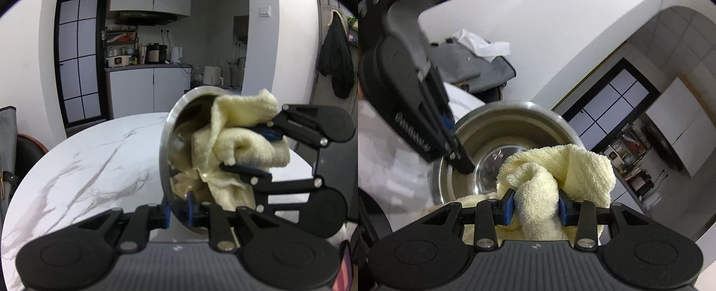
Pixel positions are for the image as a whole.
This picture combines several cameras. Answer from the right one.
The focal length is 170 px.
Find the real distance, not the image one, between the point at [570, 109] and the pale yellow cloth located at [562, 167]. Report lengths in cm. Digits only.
229.6
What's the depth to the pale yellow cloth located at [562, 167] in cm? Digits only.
13.6
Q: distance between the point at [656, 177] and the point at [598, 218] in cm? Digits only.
235.2
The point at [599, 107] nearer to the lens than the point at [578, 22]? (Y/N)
N
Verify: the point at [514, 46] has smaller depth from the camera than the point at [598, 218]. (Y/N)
N
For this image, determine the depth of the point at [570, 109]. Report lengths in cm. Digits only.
232.7
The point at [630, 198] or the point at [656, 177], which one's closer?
point at [630, 198]
